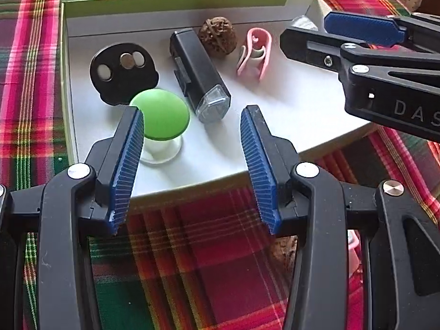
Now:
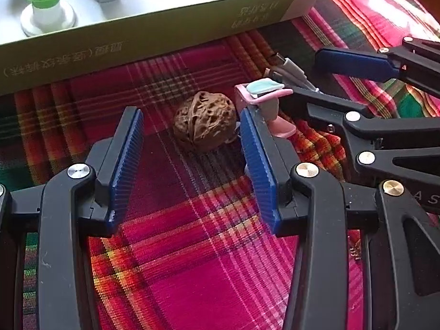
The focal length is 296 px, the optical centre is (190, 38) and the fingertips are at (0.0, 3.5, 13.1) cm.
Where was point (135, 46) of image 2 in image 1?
[244, 182]
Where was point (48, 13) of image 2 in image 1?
[159, 143]
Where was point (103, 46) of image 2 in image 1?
[218, 188]
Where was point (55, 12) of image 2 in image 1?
[165, 142]
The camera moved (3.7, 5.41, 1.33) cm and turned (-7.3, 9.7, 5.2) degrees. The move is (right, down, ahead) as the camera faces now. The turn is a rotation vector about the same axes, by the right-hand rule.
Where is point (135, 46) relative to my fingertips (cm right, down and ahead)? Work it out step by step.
Match in image 1: (244, 182)
Lens distortion: too large to triangulate
Estimated depth ~ 14.7 cm
Right of the camera = (x - centre x) * depth / focal length = (135 - 190) * 14.7 / 296 = -2.7 cm
Down from the camera = (y - centre y) * depth / focal length = (46 - 38) * 14.7 / 296 = 0.4 cm
From the fingertips = (right, down, depth) - fingertips = (-2.7, 0.4, 14.7) - (0.0, 3.5, 13.1) = (-2.7, -3.1, 1.6) cm
Between the fingers? no
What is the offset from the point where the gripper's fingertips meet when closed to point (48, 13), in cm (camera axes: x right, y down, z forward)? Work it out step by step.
Match in image 1: (159, 143)
Lens distortion: too large to triangulate
Estimated depth ~ 14.9 cm
Right of the camera ~ -7.8 cm
Down from the camera ~ -1.4 cm
From the fingertips = (right, down, depth) - fingertips = (-7.8, -1.4, 14.9) - (0.0, 3.5, 13.1) = (-7.8, -4.9, 1.8) cm
Between the fingers? no
